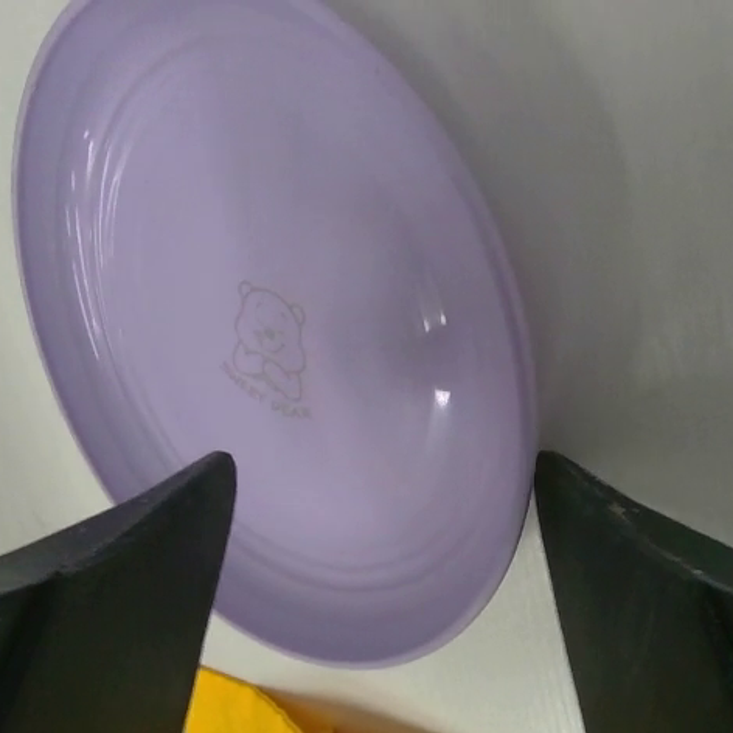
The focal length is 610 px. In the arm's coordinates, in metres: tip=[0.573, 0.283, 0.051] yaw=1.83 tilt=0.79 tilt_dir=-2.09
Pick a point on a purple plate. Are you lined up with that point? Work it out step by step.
Purple plate: pixel (269, 280)
Where the gripper would land, going straight down: (424, 434)
Error right in the image ≈ -0.054 m
Error up in the image ≈ 0.036 m
Image right, in the arm's axes = (cos(yaw), sin(yaw)) = (cos(1.83), sin(1.83)) = (-0.256, 0.967)
Image up, in the arm's axes = (-sin(yaw), cos(yaw)) = (-0.967, -0.256)
Move = error right · image right + error up · image up = -0.054 · (-0.256, 0.967) + 0.036 · (-0.967, -0.256) = (-0.021, -0.061) m
Target = tip + move = (0.573, 0.283) + (-0.021, -0.061) = (0.552, 0.222) m
Length of the move = √((-0.021)² + (-0.061)²) = 0.065 m
Lined up (within 0.02 m)? 0.065 ≥ 0.02, so no
